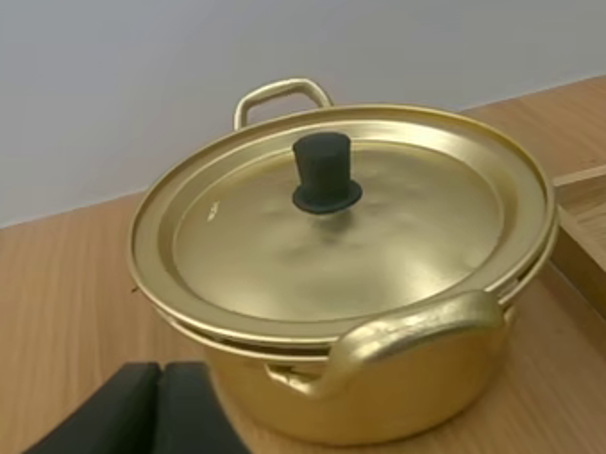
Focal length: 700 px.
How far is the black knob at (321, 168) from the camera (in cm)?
27.8
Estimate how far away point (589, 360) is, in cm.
28.8
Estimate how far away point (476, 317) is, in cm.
19.3
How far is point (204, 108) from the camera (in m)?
0.478
